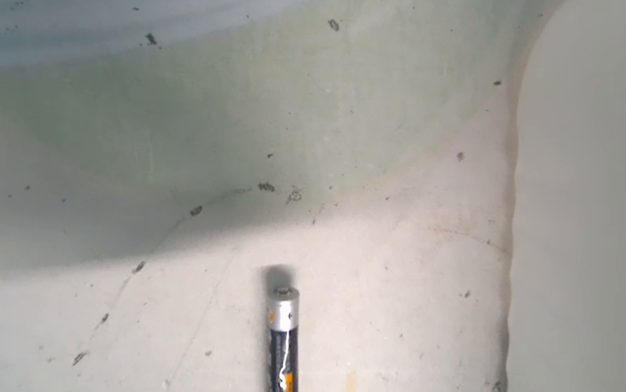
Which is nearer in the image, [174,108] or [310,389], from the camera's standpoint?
[174,108]

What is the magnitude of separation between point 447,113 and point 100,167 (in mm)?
102

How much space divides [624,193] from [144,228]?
0.389 feet

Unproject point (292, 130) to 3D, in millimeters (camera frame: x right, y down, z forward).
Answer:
(-6, -18, 130)

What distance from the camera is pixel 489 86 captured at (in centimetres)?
13.6

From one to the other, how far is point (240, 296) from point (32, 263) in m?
0.06

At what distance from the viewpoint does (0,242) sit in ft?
0.41

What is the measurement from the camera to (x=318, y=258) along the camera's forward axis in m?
0.14

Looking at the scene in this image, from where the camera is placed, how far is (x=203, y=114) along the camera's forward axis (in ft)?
0.41

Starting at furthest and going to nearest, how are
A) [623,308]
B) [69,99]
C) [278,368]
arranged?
[278,368], [69,99], [623,308]

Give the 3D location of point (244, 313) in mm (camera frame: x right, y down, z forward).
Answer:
(-21, 33, 141)

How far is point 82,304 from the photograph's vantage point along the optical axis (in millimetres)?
132

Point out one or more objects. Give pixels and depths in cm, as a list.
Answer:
- box wall [595,221]: 10.0 cm
- black-and-silver battery [282,363]: 13.8 cm

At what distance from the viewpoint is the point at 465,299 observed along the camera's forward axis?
0.15 meters

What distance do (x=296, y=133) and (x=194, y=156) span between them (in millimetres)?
30

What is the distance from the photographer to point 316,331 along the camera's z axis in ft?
0.48

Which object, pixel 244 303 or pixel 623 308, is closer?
pixel 623 308

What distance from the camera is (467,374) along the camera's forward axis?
16.0 centimetres
